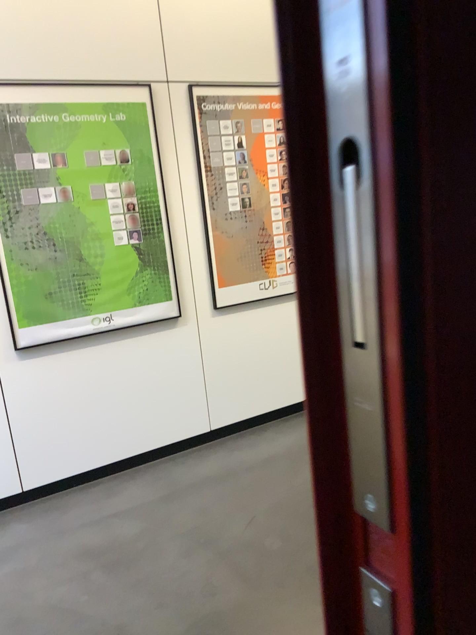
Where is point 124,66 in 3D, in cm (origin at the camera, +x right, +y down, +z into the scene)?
(-60, -129, 279)

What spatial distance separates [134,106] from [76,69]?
0.33 m

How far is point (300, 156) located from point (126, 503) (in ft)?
8.92

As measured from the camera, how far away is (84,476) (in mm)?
2984

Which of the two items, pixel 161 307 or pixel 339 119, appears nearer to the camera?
pixel 339 119

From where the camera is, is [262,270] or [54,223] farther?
[262,270]

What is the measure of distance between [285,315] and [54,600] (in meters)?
2.10

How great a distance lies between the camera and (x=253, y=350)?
3.43 meters

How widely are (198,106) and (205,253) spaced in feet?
2.73

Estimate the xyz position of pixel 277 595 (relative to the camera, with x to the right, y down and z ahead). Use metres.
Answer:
(0.15, 1.05, 1.95)

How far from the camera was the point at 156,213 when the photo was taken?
2957 mm

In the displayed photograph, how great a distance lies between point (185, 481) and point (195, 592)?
0.87 metres

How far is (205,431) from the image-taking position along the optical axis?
131 inches

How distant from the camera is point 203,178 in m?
3.08

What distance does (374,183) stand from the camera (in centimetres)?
27

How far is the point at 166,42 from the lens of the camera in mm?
2875

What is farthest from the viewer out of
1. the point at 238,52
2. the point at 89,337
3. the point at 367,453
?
the point at 238,52

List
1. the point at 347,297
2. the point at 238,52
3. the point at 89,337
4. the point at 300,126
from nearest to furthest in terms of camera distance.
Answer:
1. the point at 300,126
2. the point at 347,297
3. the point at 89,337
4. the point at 238,52

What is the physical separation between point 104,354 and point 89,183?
929mm

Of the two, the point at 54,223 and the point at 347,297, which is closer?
the point at 347,297

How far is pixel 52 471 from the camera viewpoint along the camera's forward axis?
9.47 ft

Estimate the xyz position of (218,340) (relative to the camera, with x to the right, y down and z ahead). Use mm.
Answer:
(-117, 183, 3287)

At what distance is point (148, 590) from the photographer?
2.06 m
